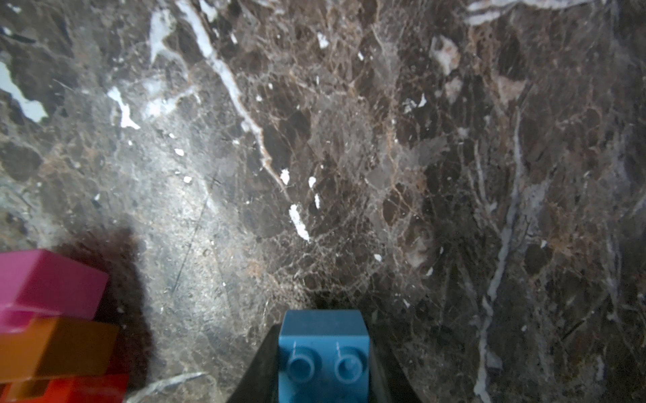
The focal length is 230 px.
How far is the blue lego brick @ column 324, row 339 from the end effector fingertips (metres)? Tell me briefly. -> The distance from the fingertips to the blue lego brick @ column 324, row 339 is 0.019 m.
